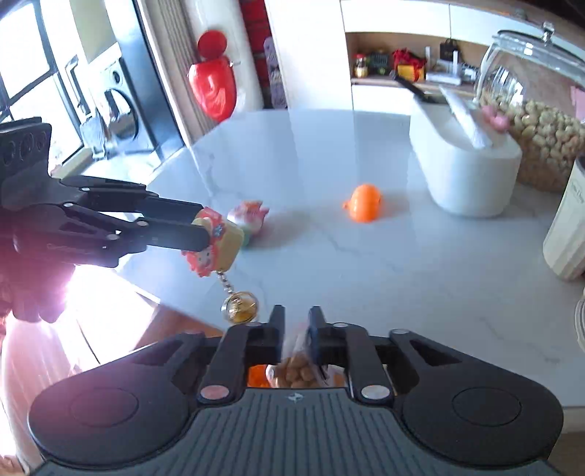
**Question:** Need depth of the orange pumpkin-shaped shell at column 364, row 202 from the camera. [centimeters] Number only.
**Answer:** 31

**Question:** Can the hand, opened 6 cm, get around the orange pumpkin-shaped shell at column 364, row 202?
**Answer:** Yes.

